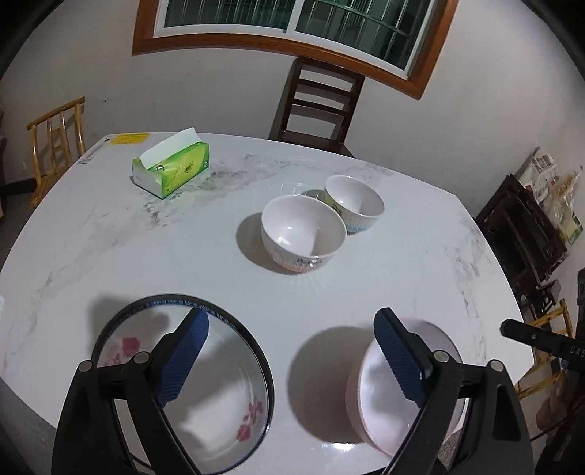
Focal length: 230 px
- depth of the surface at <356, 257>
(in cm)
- Somewhere near 35.7 centimetres.
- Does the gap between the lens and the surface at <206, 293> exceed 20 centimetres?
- yes
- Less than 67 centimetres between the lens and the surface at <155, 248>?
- yes
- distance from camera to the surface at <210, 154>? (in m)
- Somewhere near 0.465 metres.
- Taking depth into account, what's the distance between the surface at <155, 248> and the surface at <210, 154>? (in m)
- That's roughly 0.286 metres.
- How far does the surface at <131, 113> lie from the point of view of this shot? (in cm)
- Approximately 80.0 centimetres.
